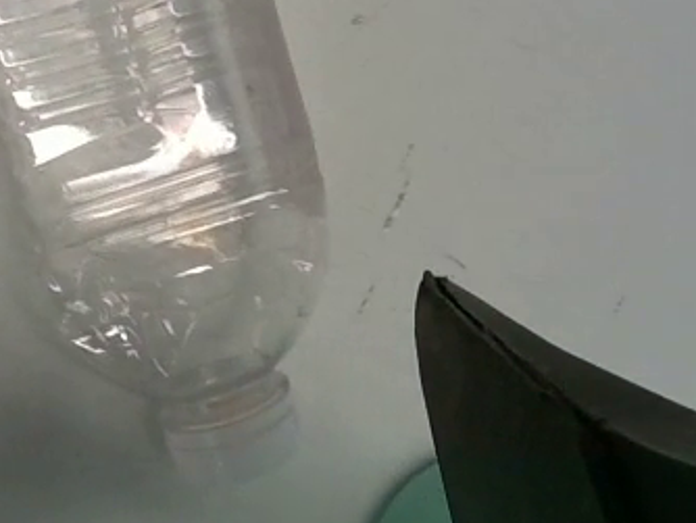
How long would a straight line from the spot at pixel x=305, y=305 to the worktop at x=647, y=5 be? [m] Leave out the unit.
Answer: 0.183
Can you tell if the worktop at x=647, y=5 is more than 0.73 m away from the camera? (yes/no)
Answer: No.
From this vantage point, how far off is the spot at pixel x=659, y=371? [m] Leave out the unit.
Answer: 0.352
Which is farther from the spot the photo was taken from, the spot at pixel x=146, y=138 or the spot at pixel x=672, y=426?
Answer: spot at pixel x=146, y=138
Checking: how far is the spot at pixel x=619, y=417 from my camera right now? [m] Leave out the unit.
Answer: 0.089
how far apart the spot at pixel x=619, y=417 and the spot at pixel x=146, y=138
[m] Leave out the unit.
Answer: 0.206
